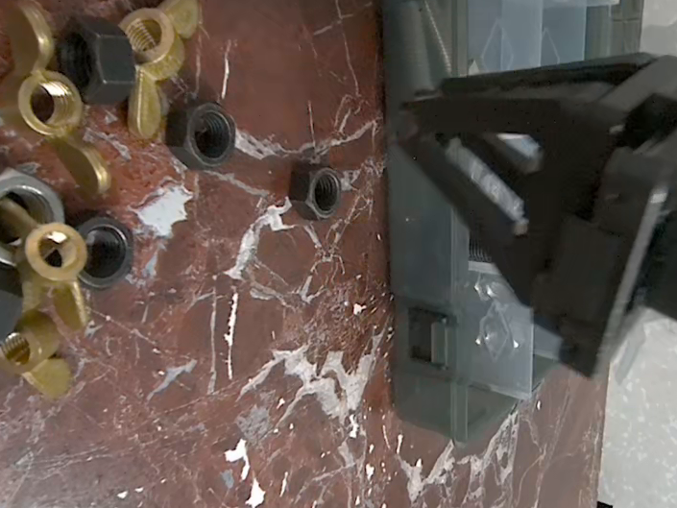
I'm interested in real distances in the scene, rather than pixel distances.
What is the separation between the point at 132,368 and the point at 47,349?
0.041 metres

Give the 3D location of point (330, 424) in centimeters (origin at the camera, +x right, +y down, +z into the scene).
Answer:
(-0.2, 7.8, 31.7)

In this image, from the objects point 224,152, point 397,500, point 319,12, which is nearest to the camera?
point 224,152

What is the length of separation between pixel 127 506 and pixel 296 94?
0.531 feet

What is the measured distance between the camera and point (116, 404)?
23.1 cm

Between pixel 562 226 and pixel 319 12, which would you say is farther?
pixel 319 12

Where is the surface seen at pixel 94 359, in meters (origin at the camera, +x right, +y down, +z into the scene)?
(-0.077, 0.033, 0.223)

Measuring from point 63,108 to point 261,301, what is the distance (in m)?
0.106

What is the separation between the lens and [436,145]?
22.2 centimetres

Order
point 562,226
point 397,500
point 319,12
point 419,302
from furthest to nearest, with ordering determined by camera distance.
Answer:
point 397,500
point 419,302
point 319,12
point 562,226

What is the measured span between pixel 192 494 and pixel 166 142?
0.411ft

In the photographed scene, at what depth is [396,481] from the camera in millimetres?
368

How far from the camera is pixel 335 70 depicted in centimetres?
29.6

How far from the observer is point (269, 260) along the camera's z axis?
27.7 cm

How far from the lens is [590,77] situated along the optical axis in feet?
0.662

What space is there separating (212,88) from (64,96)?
6.0 centimetres

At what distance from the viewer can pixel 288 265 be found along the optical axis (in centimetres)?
28.6

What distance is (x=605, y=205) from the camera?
6.05 inches

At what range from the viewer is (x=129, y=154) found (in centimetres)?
22.6

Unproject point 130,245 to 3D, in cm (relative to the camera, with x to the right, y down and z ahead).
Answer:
(-6.4, -0.2, 21.6)

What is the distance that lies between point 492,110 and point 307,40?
0.114 m

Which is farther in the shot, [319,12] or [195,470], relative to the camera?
[319,12]

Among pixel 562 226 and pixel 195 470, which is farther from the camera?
pixel 195 470
